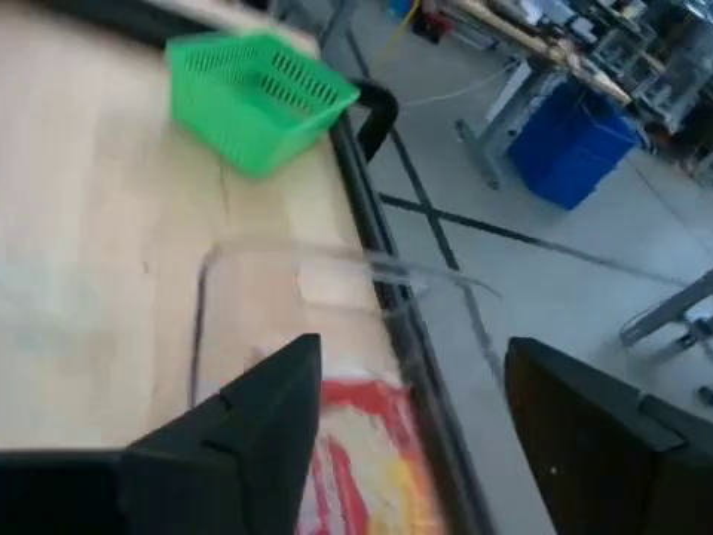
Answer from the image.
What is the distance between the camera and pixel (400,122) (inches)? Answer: Roughly 102.5 in.
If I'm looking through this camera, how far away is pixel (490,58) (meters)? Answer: Roughly 4.365 m.
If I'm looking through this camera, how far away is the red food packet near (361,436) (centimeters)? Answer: Roughly 26.5 cm.
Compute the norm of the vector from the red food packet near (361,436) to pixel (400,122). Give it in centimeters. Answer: Roughly 251.1 cm.
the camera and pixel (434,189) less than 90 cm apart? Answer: No.
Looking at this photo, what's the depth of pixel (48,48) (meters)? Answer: Roughly 0.377 m.
